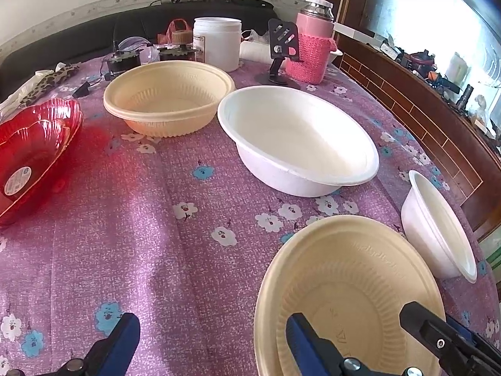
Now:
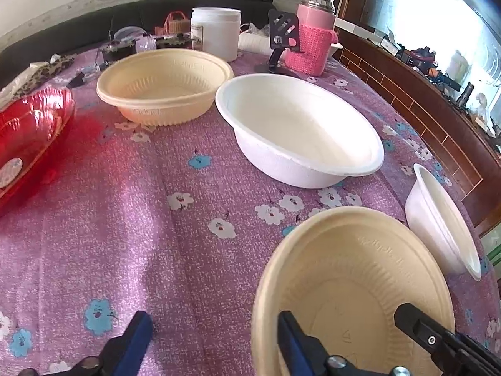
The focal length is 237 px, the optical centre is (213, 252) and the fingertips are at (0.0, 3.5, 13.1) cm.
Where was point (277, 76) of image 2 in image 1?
[276, 88]
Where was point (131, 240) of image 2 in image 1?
[140, 247]
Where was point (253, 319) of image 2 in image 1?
[254, 320]
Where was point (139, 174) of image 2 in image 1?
[146, 185]
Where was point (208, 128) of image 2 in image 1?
[211, 139]
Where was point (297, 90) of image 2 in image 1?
[296, 101]
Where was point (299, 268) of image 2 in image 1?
[297, 273]
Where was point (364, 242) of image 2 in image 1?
[359, 248]
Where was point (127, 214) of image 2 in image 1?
[135, 223]
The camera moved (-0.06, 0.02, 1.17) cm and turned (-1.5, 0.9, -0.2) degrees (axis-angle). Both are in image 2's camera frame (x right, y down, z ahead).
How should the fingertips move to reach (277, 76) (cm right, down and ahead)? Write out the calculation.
In image 1: (276, 88)
Lens distortion: too large to triangulate
Estimated depth ≈ 19.0 cm
Right of the camera ≈ 6.7 cm
Down from the camera ≈ -18.5 cm
Offset = (right, down, depth) - fingertips = (6.7, -18.5, 19.0) - (0.0, 3.5, 13.1) = (6.7, -22.0, 5.9) cm
Between the fingers? no
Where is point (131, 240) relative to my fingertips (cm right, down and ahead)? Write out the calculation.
In image 1: (140, 247)
Lens distortion: small
Without the rotation = (140, 247) rotated by (1.5, -0.9, 0.2) degrees = (136, 240)
Disparity in x = 136 - 131 = 5 px, too small to triangulate
Estimated depth ≈ 15.9 cm
Right of the camera ≈ -5.7 cm
Down from the camera ≈ -0.9 cm
Offset = (right, down, depth) - fingertips = (-5.7, -0.9, 15.9) - (0.0, 3.5, 13.1) = (-5.7, -4.4, 2.8) cm
Between the fingers? no
